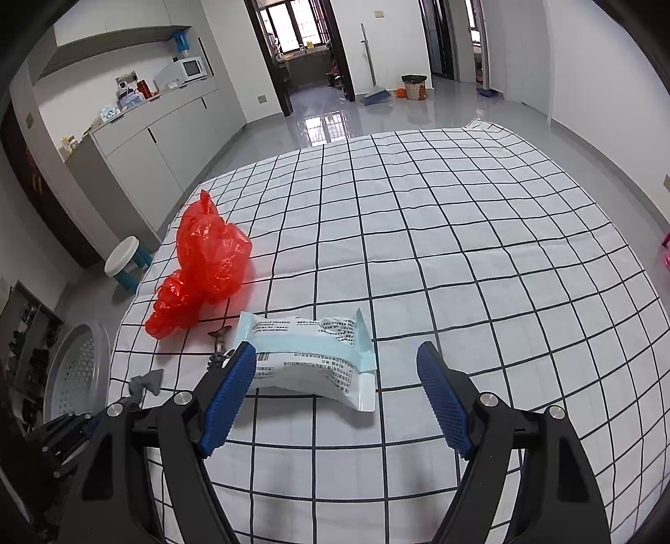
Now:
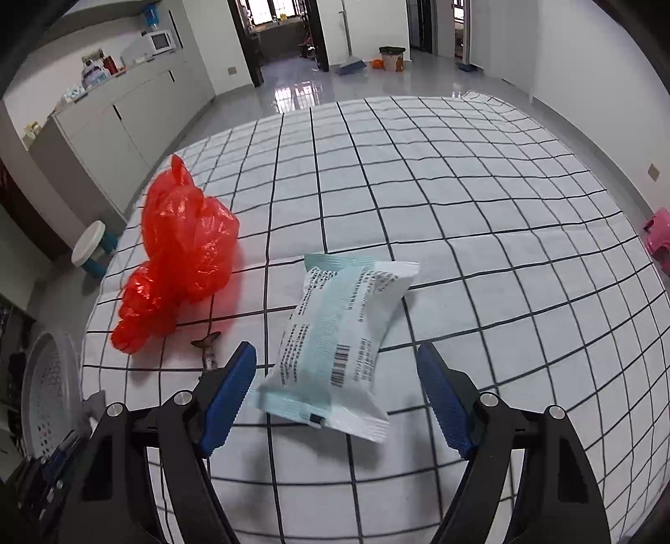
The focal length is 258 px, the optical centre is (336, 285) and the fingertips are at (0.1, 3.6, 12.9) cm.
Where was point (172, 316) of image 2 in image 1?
[195, 313]
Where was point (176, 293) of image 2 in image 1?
[200, 294]
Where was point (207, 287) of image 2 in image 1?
[222, 289]
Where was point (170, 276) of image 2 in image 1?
[196, 280]
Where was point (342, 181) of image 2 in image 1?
[339, 212]
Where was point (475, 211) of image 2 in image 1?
[449, 234]
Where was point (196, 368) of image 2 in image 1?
[209, 352]
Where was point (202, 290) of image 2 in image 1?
[219, 292]
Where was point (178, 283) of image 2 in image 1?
[202, 286]
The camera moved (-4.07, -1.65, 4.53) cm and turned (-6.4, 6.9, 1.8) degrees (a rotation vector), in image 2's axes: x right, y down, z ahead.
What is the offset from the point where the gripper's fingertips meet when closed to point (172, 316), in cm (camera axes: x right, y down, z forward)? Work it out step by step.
Match in image 1: (195, 313)
Lens distortion: significant, but it mostly cancels in the depth
With the camera's turn undone = (195, 313) rotated by (6.4, -6.9, -1.8) degrees = (153, 290)
Shift in y = 290 − 316 = -26 px
Pixels from centre = 290 − 285 = 5 px
Depth = (focal length × move down − pixels from centre × move ahead) ÷ shift = (258 × (-1.65) − 5 × 4.53) ÷ (-26) = (-425.7 − 22.65) ÷ (-26) = -448.35 ÷ (-26) = 17.2 cm
Right of the camera ≈ -12.9 cm
Down from the camera ≈ 2.5 cm
Offset = (right, down, depth) − fingertips = (-12.9, 2.5, 17.2) − (0.1, 3.6, 12.9) = (-13.0, -1.1, 4.3) cm
If I closed now, would that point be between the fingertips? no
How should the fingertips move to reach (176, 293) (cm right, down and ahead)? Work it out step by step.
Match in image 1: (200, 294)
Lens distortion: significant, but it mostly cancels in the depth
With the camera's turn undone = (200, 294) rotated by (6.4, -6.9, -1.8) degrees = (157, 270)
Shift in y = 270 − 293 = -23 px
Pixels from centre = 270 − 285 = -15 px
Depth = (focal length × move down − pixels from centre × move ahead) ÷ shift = (258 × (-1.65) − (-15) × 4.53) ÷ (-23) = (-425.7 − (-67.95)) ÷ (-23) = -357.75 ÷ (-23) = 15.6 cm
Right of the camera ≈ -11.3 cm
Down from the camera ≈ 0.5 cm
Offset = (right, down, depth) − fingertips = (-11.3, 0.5, 15.6) − (0.1, 3.6, 12.9) = (-11.4, -3.1, 2.7) cm
If I closed now, would that point be between the fingertips? no
